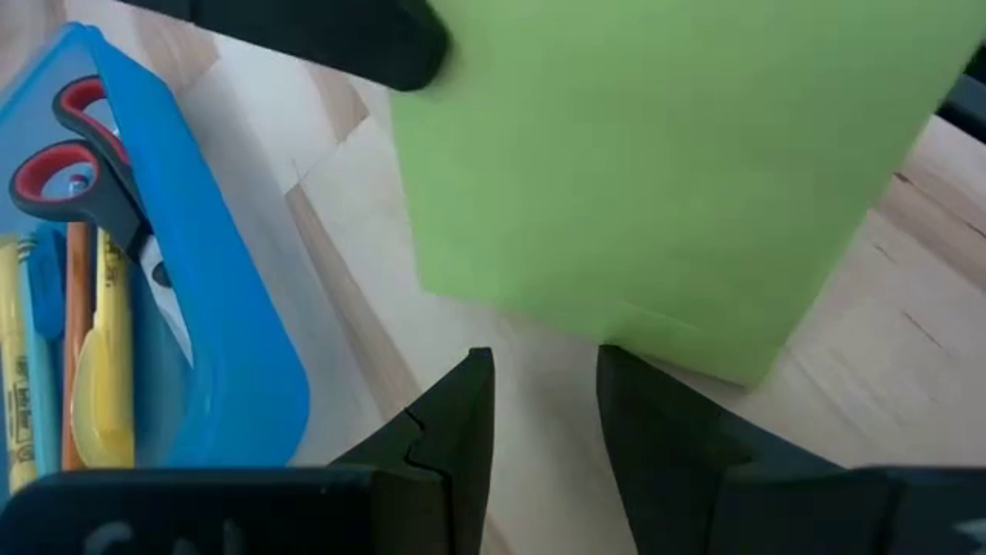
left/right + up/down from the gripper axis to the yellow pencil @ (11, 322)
Left 8.6 inches, down 1.3 inches.
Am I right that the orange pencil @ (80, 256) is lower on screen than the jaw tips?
No.
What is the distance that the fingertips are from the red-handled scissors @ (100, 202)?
Roughly 7.3 inches.
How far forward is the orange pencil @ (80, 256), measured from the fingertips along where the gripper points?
Roughly 3.8 inches.
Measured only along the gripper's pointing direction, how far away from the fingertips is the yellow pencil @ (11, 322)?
Roughly 3.7 inches.
